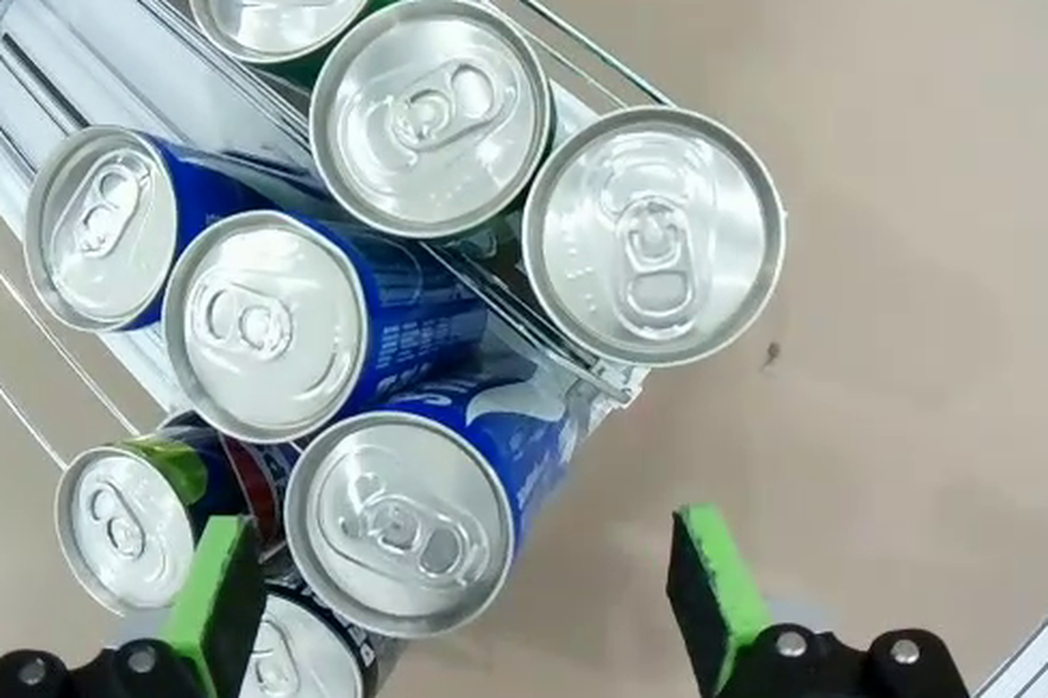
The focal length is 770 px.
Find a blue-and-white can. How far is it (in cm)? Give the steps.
Pixel: (413, 499)
Edges: (332, 427), (525, 535)
Size in pixels = √((525 − 332)² + (535 − 427)²) = 221 px
Actual size ≈ 4.8 cm
Depth = focal length × actual size / size in pixels = 770 × 4.8 / 221 = 16.7 cm
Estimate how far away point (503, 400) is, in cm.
20.1
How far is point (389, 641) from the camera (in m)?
0.204
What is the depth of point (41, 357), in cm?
35.0
